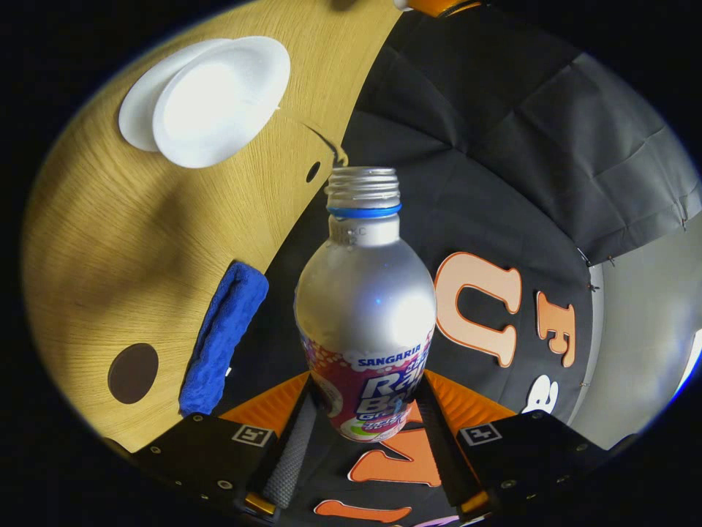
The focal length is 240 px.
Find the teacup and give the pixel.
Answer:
(220, 99)

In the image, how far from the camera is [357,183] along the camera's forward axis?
7.3 centimetres

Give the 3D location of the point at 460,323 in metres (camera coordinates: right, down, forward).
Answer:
(0.251, 0.157, 0.482)

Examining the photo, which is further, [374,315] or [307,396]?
[307,396]

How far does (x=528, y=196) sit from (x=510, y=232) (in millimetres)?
231

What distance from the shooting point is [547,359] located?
1.649 ft

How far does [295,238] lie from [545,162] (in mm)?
830

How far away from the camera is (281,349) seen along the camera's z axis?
0.429 m

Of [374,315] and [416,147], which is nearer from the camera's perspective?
[374,315]

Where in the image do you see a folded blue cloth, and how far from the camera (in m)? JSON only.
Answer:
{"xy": [220, 337], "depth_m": 0.234}

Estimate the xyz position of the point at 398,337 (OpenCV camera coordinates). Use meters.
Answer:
(0.016, 0.029, 0.076)

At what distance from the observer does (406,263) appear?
0.081 metres

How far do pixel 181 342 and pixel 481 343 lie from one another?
58.1cm

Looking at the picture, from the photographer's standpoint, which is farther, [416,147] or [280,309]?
[416,147]

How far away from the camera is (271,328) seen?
445mm

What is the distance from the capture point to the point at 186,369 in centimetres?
20.4

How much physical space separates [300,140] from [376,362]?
37.5 centimetres

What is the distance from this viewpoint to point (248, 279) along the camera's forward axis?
284mm

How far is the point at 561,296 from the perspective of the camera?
62.0 centimetres

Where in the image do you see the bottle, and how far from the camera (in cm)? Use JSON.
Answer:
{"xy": [366, 307], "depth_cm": 7.4}

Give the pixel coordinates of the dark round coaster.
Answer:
(133,373)
